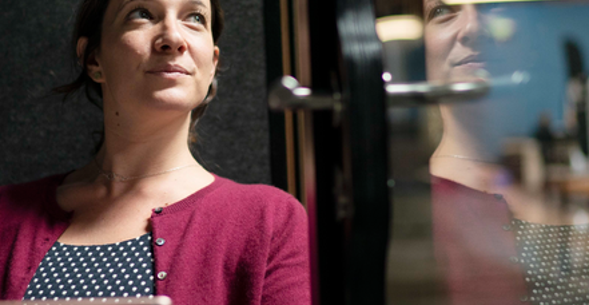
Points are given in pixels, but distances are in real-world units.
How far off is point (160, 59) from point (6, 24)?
20.3 inches

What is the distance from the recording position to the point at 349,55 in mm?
460

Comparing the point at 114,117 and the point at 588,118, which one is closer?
the point at 114,117

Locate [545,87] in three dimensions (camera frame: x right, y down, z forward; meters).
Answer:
(0.45, -0.12, 1.23)

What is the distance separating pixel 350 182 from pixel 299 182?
0.83 m

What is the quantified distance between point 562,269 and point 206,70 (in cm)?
60

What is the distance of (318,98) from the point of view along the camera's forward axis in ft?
1.56

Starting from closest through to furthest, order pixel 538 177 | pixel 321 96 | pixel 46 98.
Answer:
pixel 321 96, pixel 46 98, pixel 538 177

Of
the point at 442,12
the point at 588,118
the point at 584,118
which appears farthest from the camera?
the point at 588,118

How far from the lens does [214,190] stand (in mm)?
962

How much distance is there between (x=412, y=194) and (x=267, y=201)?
0.33 metres

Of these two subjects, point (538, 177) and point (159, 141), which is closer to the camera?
point (159, 141)

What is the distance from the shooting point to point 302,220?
0.94m

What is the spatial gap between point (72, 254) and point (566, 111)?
170 centimetres

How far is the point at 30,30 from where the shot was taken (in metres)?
1.28

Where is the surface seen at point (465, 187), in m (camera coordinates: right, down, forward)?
(0.20, 0.04, 0.79)

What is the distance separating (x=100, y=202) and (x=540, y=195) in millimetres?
1368

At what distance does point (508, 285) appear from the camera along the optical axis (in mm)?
863

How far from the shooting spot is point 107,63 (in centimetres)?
100

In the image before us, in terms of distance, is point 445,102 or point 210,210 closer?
point 445,102

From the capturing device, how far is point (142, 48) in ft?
3.11

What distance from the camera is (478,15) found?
0.86 meters

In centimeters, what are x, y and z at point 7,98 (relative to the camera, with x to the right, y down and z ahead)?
(-57, -11, 127)
